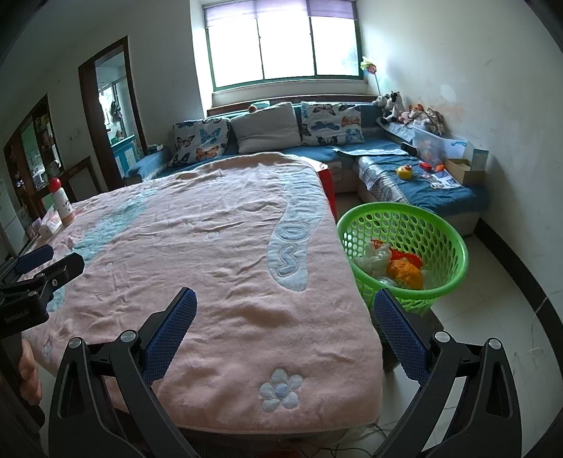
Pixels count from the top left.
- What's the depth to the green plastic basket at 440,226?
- Close to 0.388 metres.
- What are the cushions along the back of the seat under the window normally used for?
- They are used to support and comfort people who sit or lean on the seat.
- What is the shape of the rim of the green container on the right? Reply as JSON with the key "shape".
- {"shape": "round"}
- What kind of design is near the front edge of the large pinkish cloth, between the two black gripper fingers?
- A pale flower
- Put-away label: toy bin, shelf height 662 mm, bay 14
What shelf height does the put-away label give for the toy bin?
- 662 mm
